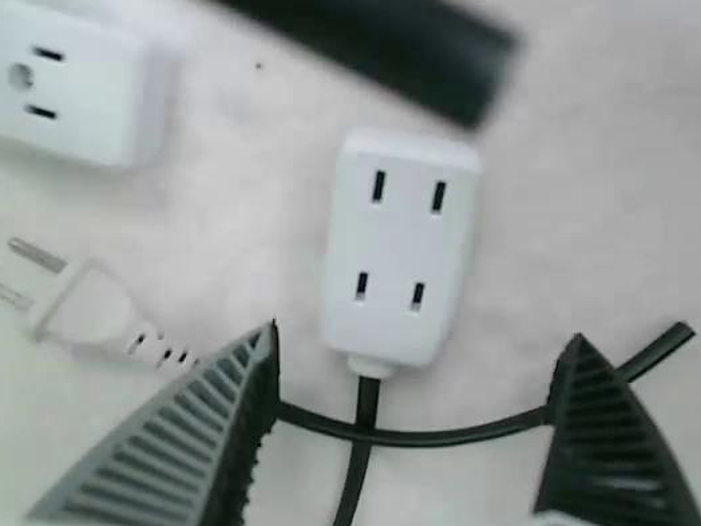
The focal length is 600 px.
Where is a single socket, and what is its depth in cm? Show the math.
Location: (34, 79)
Edge pixels: (12, 139), (49, 9)
Size in pixels = sqrt((49 - 12)**2 + (139 - 9)**2) = 135 px
Actual size ~ 2.9 cm
Distance from the camera = focal length * actual size / size in pixels = 600 * 2.9 / 135 = 12.9 cm
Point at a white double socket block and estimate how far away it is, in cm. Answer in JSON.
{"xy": [402, 246], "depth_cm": 12.7}
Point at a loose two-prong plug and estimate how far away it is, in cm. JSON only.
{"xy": [88, 305], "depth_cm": 14.6}
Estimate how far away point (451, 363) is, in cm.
15.2
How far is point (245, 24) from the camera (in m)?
0.140
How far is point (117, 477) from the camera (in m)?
0.084
